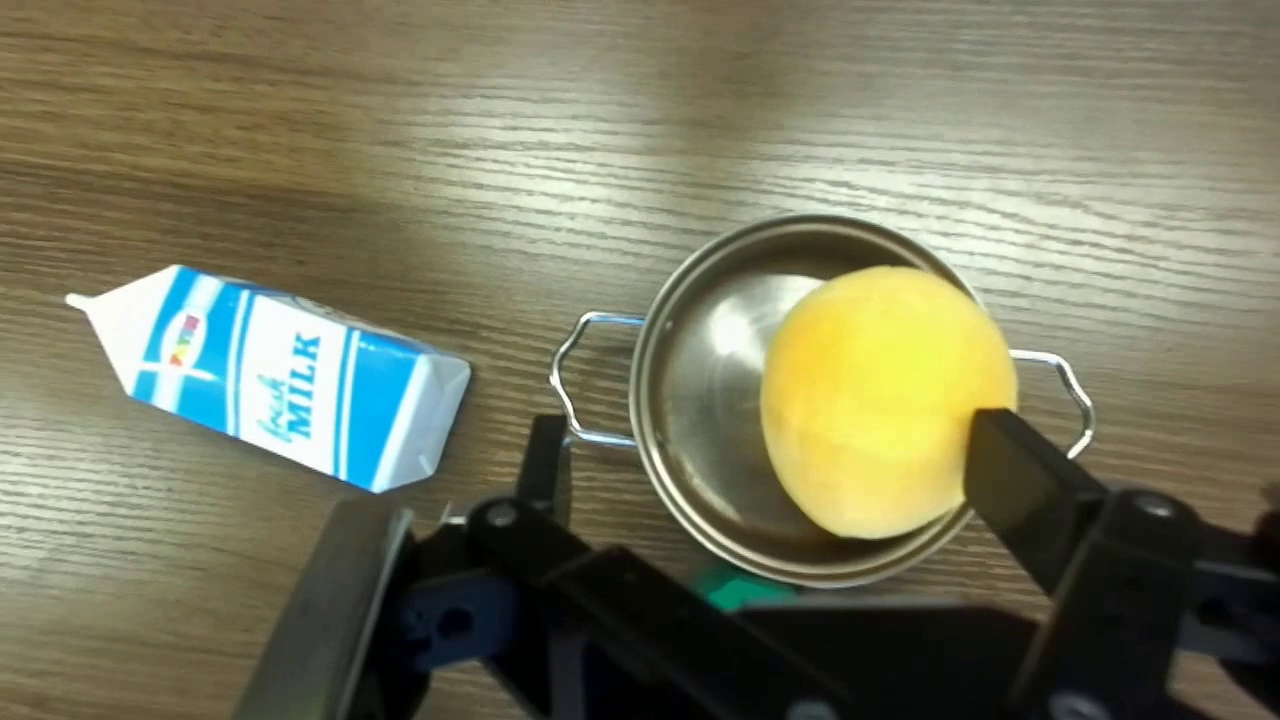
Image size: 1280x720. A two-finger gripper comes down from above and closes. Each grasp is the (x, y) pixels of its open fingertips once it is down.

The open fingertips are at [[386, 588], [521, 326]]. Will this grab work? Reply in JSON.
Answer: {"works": false, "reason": "off_balance"}

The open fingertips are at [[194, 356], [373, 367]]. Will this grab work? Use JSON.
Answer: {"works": false, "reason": "too_narrow"}

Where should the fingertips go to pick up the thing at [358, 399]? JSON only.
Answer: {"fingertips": [[252, 460], [329, 271]]}

